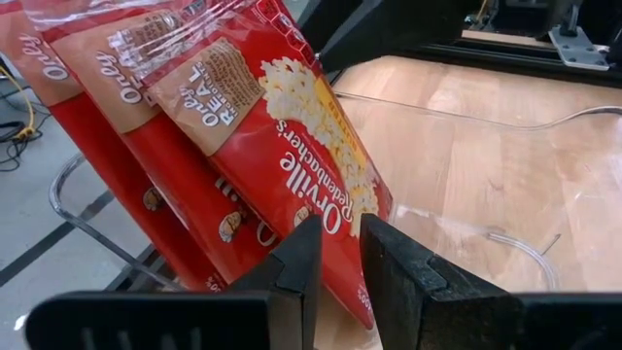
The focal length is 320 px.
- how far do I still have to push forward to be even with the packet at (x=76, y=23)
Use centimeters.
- 1.3cm
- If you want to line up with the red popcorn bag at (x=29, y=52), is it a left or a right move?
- left
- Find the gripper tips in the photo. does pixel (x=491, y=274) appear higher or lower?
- lower
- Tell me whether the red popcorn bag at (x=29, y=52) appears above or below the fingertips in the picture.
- above
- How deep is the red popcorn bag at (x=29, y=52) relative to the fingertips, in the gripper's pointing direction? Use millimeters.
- 9mm
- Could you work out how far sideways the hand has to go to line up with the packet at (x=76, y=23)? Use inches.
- left: 3.4in
